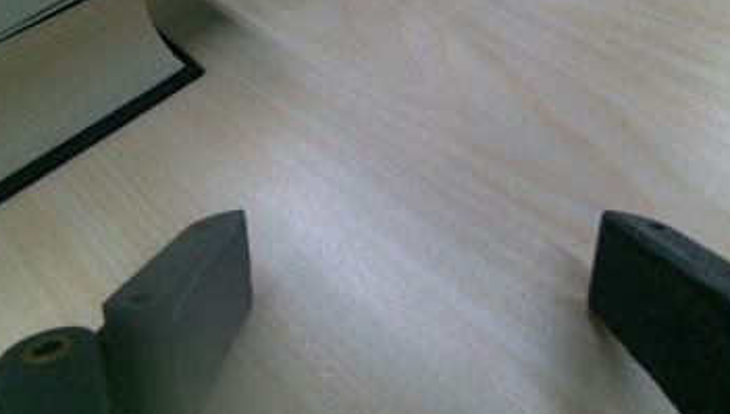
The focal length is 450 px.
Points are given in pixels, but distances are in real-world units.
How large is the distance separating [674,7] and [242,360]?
0.172 m

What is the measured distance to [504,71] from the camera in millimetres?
136

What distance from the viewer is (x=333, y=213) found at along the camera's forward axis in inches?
4.52

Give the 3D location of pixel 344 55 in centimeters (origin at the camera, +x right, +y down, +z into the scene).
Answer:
(-0.6, -4.8, 14.2)

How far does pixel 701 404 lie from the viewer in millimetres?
64

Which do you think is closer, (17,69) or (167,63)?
(17,69)

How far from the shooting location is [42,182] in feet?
0.406

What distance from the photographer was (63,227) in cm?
11.6

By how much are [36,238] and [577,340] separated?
13.2 cm

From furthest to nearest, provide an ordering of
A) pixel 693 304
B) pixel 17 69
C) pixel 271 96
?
pixel 271 96 > pixel 17 69 > pixel 693 304

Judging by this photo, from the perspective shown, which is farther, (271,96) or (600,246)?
(271,96)

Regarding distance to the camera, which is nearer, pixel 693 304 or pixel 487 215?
pixel 693 304

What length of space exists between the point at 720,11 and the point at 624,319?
131mm

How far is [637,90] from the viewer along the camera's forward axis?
13.1cm

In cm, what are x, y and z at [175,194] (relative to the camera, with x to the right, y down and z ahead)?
(-4.9, -0.3, 12.0)

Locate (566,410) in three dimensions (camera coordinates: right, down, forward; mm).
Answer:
(41, 42, 90)

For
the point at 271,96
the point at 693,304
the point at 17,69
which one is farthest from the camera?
the point at 271,96

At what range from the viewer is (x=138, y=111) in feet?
0.436

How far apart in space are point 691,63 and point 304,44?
0.121m

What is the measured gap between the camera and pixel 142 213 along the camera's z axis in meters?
0.117

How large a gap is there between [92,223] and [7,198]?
0.027 meters

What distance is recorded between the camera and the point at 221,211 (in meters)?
0.117

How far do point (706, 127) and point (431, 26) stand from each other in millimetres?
86
